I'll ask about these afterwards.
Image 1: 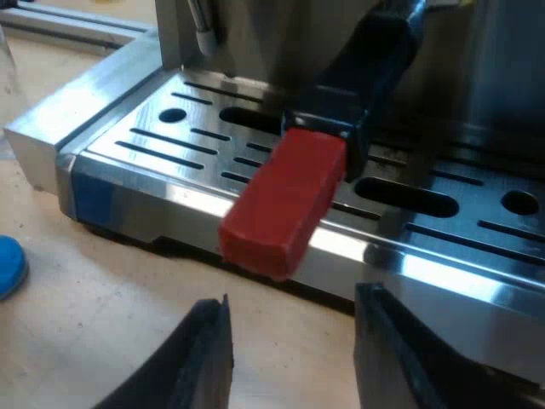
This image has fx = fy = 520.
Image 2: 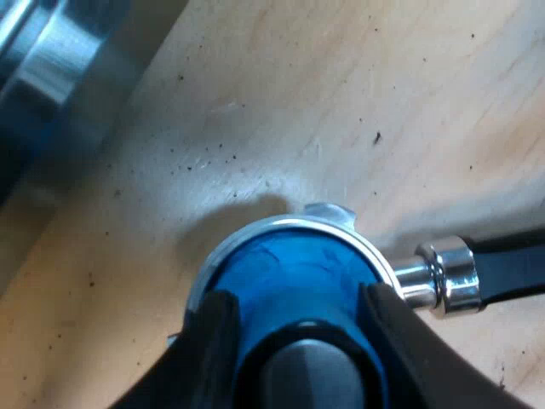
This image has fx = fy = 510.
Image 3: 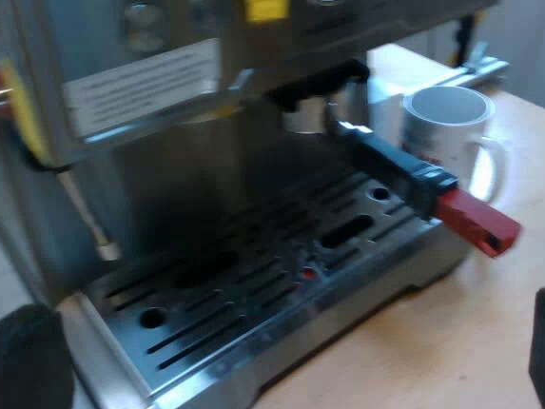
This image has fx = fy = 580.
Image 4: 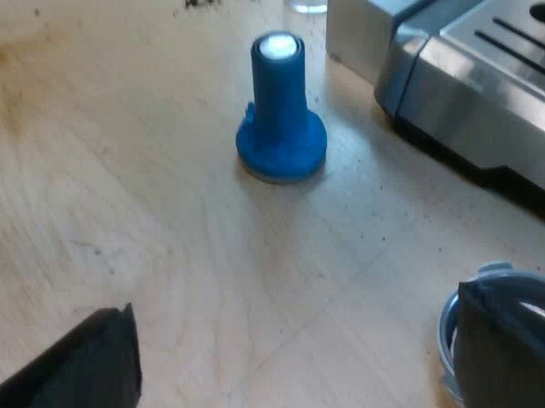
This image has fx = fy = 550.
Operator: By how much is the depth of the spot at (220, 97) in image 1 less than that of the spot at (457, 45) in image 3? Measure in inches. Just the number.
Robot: 28.5
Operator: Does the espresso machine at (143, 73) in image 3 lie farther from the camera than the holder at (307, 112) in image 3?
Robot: no
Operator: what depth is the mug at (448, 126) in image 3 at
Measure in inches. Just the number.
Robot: 20.3
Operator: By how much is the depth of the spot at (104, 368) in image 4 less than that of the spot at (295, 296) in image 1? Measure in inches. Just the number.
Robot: 8.5
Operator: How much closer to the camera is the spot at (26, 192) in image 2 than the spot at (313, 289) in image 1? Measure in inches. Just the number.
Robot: 6.7
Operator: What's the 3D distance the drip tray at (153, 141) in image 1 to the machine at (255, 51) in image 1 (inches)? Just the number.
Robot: 3.8
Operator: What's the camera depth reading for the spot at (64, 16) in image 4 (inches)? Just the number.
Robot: 15.7
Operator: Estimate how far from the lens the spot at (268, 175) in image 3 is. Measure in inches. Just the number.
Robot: 19.3
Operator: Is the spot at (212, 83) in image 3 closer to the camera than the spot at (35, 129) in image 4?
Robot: yes
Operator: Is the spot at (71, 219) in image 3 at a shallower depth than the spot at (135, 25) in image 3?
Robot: no
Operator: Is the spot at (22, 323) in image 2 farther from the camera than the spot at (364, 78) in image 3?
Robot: no
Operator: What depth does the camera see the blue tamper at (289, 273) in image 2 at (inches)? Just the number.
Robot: 4.4
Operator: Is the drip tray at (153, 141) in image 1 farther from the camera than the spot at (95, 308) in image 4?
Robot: yes
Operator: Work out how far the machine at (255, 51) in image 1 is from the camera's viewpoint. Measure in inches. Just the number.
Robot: 14.3
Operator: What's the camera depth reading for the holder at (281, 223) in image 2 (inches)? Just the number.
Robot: 5.0
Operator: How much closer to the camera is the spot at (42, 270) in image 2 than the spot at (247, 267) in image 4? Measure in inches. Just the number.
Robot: 5.1
